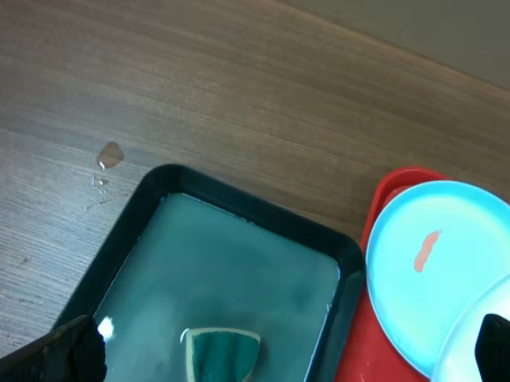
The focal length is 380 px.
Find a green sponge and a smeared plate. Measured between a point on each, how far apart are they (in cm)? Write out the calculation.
Green sponge: at (222, 347), depth ≈ 26.9 cm
Smeared plate: at (453, 239), depth ≈ 35.7 cm
Offset in the image plane ≈ 21.6 cm
Depth offset = 35.7 − 26.9 = 8.8 cm
Distance = √(offset in the image plane² + depth offset²) = √(21.6² + 8.8²) = 23.3 cm
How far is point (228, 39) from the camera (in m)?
0.402
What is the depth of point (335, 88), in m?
0.404
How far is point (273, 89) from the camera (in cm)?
38.8
